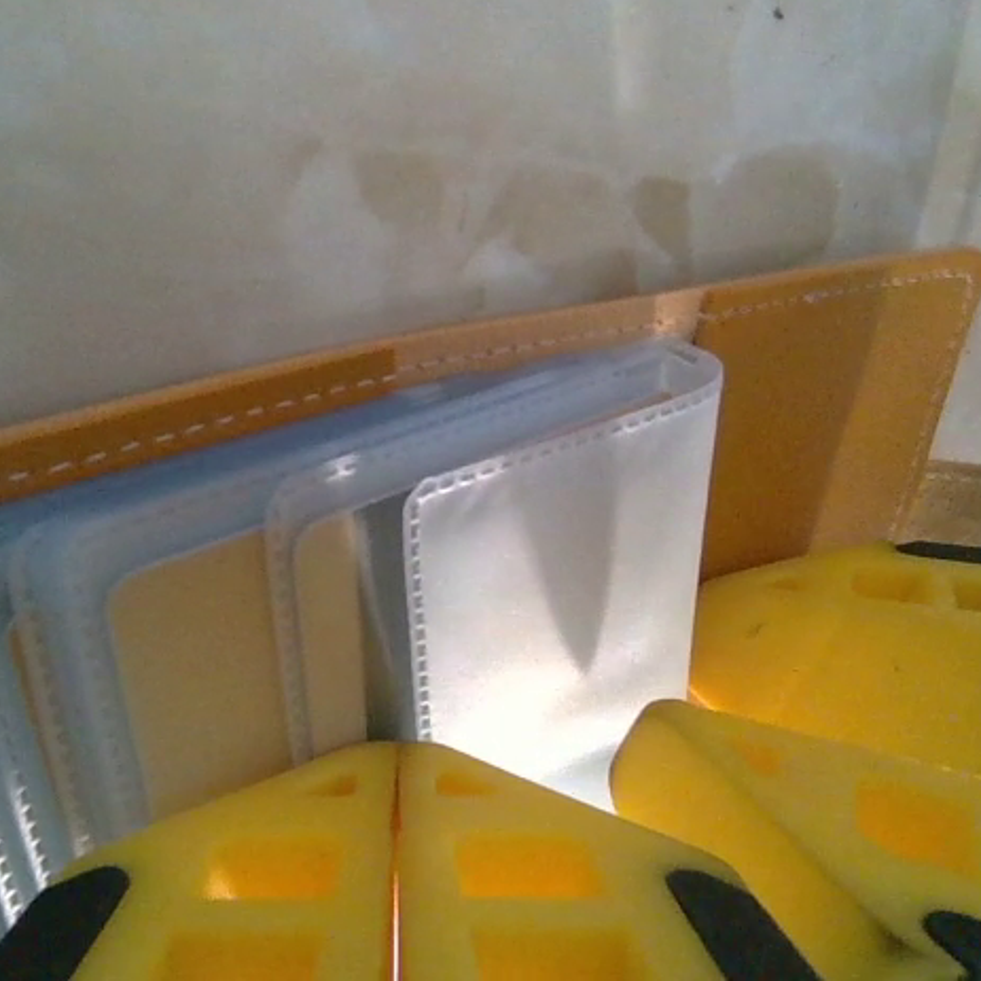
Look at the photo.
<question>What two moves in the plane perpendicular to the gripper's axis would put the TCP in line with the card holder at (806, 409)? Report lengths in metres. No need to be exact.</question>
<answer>Move the gripper 0.06m right and 0.03m up.</answer>
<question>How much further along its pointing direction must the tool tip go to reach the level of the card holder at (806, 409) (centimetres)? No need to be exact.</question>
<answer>5cm ahead.</answer>
